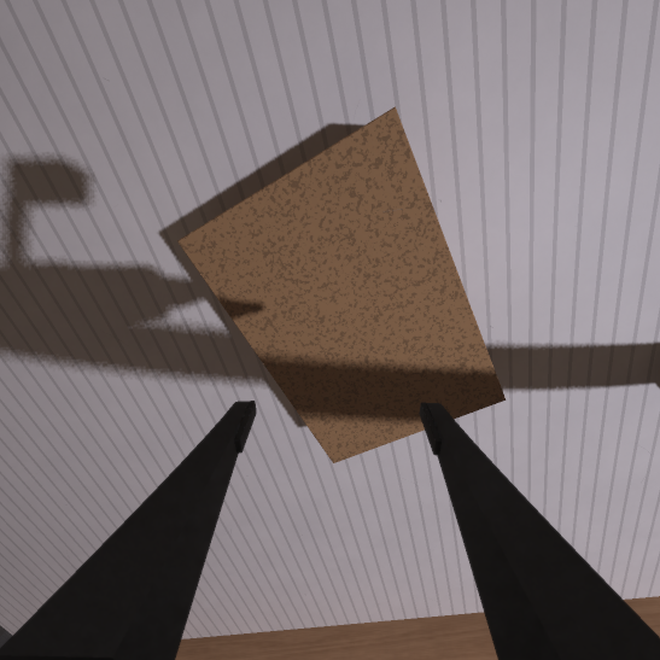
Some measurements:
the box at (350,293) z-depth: 24.7 cm
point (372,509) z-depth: 44.1 cm
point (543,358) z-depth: 33.3 cm
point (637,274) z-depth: 29.3 cm
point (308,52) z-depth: 23.6 cm
